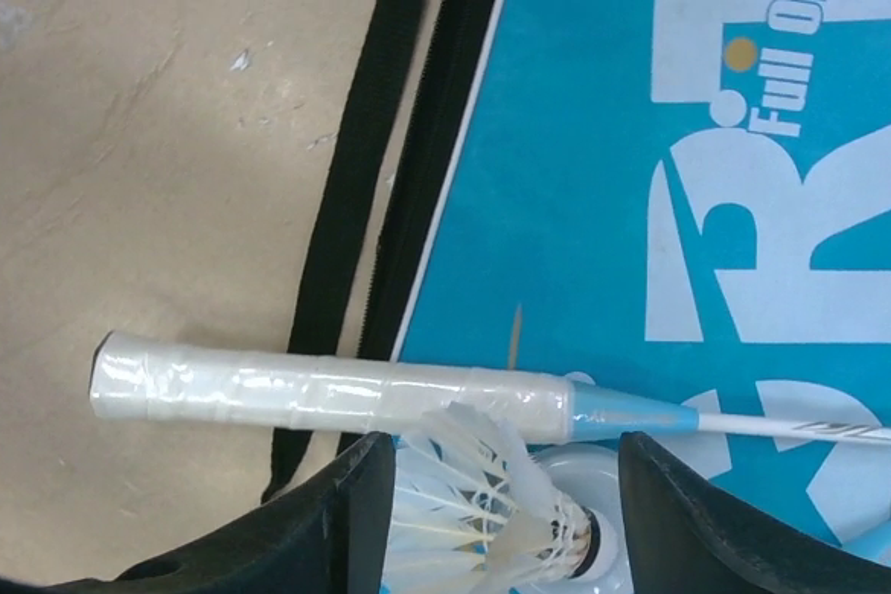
**Question:** The white shuttlecock near x=489, y=533, left or right of the fingertips, and how much in inches?
**Answer:** I'd say 0.2 inches left.

**Question:** how far is the white shuttlecock near x=489, y=533 in front of gripper along the direction its pointing
(Unit: inches)
**Answer:** The white shuttlecock near x=489, y=533 is 0.2 inches ahead.

